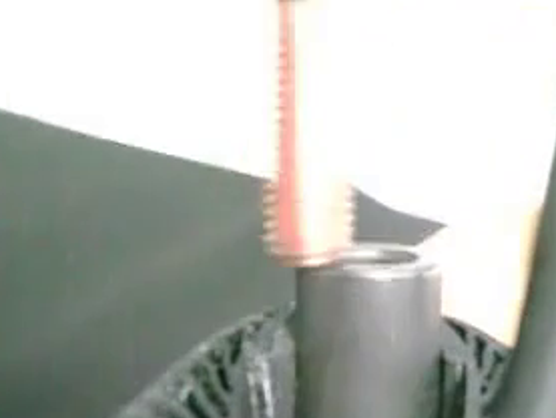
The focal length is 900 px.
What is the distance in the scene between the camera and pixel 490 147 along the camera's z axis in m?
0.507

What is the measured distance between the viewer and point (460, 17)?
494mm

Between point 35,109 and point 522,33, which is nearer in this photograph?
point 522,33

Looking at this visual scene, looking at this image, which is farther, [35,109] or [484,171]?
[35,109]

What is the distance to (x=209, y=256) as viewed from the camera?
0.500m

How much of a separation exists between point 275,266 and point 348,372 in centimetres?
37.8

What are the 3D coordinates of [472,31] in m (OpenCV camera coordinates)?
(0.107, -0.099, 0.492)

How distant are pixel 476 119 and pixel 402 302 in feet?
1.371

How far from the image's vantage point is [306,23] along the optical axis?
0.341ft

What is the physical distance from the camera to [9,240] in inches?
20.72

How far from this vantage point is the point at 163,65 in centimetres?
62.8

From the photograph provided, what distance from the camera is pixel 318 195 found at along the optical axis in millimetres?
113

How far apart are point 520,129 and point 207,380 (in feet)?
1.358

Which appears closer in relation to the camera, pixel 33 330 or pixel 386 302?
pixel 386 302

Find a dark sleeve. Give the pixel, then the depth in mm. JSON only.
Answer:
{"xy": [366, 376], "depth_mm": 108}

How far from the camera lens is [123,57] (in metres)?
0.647

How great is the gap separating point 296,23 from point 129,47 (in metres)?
0.553

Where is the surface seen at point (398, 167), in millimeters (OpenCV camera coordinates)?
(73, -25, 547)
